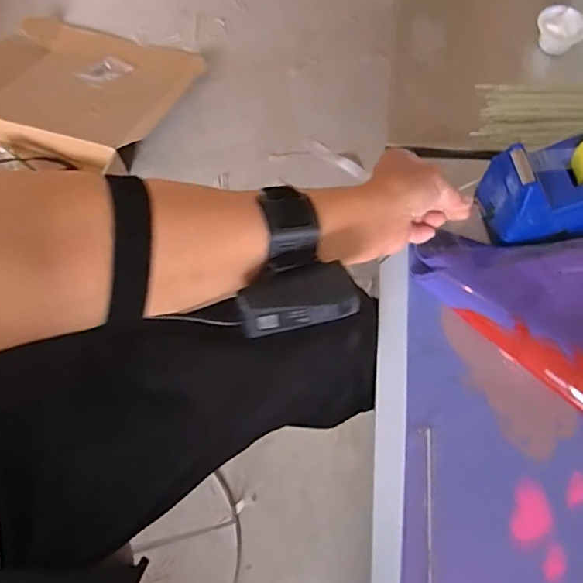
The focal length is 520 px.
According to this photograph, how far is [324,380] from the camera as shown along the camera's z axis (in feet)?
1.43

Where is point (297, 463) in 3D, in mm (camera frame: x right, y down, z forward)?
(14, 269, 864)

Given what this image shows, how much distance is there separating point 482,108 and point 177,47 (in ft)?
2.91

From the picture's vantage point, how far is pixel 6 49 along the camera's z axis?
1.16m

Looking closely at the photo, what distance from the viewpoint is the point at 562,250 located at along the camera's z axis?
437 millimetres

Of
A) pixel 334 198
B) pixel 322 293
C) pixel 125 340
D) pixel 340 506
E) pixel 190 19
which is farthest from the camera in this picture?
pixel 190 19

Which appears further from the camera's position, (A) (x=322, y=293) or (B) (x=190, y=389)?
(B) (x=190, y=389)

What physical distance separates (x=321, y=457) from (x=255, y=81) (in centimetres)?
76.5

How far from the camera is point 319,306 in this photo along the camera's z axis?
32.0cm

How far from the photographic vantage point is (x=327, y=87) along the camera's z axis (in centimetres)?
107.9

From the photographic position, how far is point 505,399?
1.376 ft

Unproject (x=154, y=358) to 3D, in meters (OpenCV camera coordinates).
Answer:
(-0.101, 0.049, 0.412)

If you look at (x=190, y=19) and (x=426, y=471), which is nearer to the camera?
(x=426, y=471)

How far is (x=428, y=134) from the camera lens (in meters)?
0.51

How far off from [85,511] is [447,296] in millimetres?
310

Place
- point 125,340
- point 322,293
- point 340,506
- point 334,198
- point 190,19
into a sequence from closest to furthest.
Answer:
point 322,293, point 334,198, point 125,340, point 340,506, point 190,19

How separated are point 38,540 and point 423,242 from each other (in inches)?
13.93

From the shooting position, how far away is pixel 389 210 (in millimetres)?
362

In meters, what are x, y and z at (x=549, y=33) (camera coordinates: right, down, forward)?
(0.284, -0.284, 0.525)

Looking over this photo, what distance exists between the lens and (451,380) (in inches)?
17.21

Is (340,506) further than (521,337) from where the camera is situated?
Yes

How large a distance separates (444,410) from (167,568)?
593mm

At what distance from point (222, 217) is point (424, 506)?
0.27 meters
